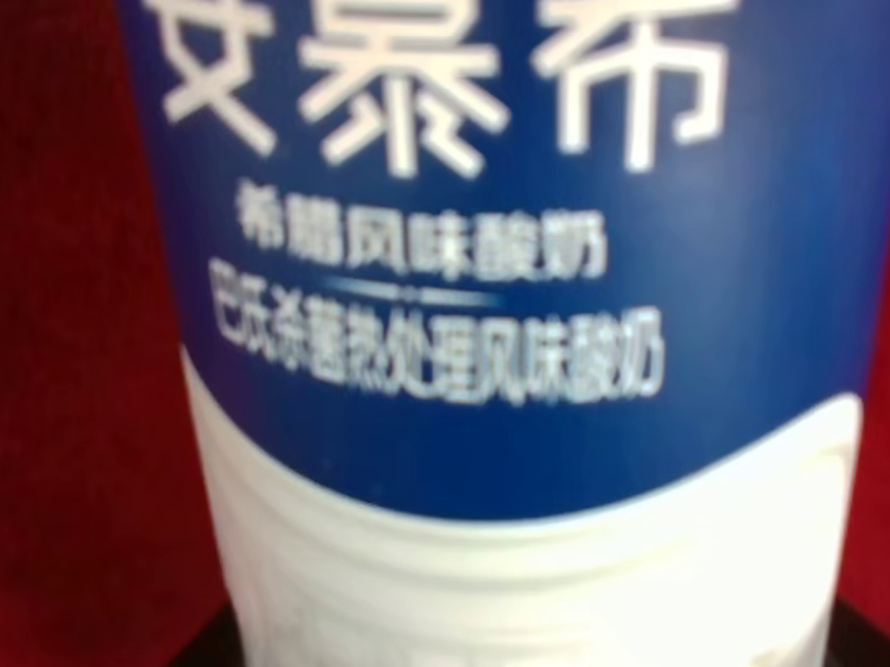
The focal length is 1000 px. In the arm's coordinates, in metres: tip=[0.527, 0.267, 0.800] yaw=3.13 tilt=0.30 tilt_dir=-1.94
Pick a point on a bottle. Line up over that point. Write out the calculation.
Bottle: pixel (526, 253)
Where the gripper would land: (474, 495)
Error right in the image ≈ -0.006 m, ignoring height (the point only appears right of the landing spot because of the viewpoint)
Error up in the image ≈ 0.043 m
Image right, in the arm's axes = (cos(yaw), sin(yaw)) = (cos(3.13), sin(3.13)) = (-1.000, 0.012)
Image up, in the arm's axes = (-sin(yaw), cos(yaw)) = (-0.012, -1.000)
Move = error right × image right + error up × image up = -0.006 × (-1.000, 0.012) + 0.043 × (-0.012, -1.000) = (0.005, -0.043) m
Goal = tip + move = (0.527, 0.267) + (0.005, -0.043) = (0.532, 0.224) m
Length of the move = √(0.005² + (-0.043)²) = 0.043 m
Lined up to begin with (within 0.02 m)? 0.043 ≥ 0.02, so no
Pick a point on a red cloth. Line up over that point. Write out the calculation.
Red cloth: pixel (89, 574)
Where the gripper would land: (474, 495)
Error right in the image ≈ -0.066 m
Error up in the image ≈ -0.010 m
Image right, in the arm's axes = (cos(yaw), sin(yaw)) = (cos(3.13), sin(3.13)) = (-1.000, 0.012)
Image up, in the arm's axes = (-sin(yaw), cos(yaw)) = (-0.012, -1.000)
Move = error right × image right + error up × image up = -0.066 × (-1.000, 0.012) + (-0.010) × (-0.012, -1.000) = (0.066, 0.009) m
Goal = tip + move = (0.527, 0.267) + (0.066, 0.009) = (0.593, 0.276) m
Length of the move = √(0.066² + 0.009²) = 0.067 m
Lined up to begin with (within 0.02 m)? 0.067 ≥ 0.02, so no
